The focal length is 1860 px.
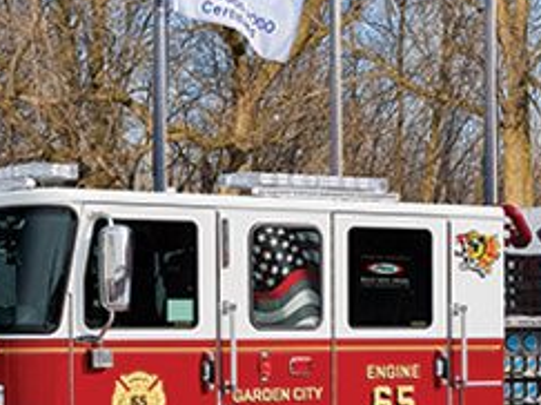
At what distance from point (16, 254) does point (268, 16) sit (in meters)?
7.80

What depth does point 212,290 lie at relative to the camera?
10.3 metres

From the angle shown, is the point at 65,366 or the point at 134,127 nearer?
the point at 65,366

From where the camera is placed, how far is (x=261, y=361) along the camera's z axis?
10397 mm

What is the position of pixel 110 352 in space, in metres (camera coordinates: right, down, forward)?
(-0.85, 0.79, 9.86)

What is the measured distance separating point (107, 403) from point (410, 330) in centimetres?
207

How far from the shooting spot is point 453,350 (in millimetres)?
11186

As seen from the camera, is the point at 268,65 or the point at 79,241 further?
the point at 268,65

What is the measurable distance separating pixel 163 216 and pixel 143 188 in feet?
47.4

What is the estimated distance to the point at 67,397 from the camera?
9.72m

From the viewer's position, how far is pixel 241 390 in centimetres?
1031

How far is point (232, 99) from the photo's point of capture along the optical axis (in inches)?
978

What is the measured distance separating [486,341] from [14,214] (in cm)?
305

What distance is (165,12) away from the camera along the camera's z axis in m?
17.3

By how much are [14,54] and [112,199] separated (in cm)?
1193

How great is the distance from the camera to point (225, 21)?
56.7 ft

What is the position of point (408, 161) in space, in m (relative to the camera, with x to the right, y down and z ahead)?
(2.54, -0.76, 34.20)

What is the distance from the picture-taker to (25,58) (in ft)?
72.5

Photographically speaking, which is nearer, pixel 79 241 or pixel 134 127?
pixel 79 241

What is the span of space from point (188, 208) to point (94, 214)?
0.58 metres

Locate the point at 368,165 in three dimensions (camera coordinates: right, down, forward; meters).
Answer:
(1.72, -0.65, 32.59)
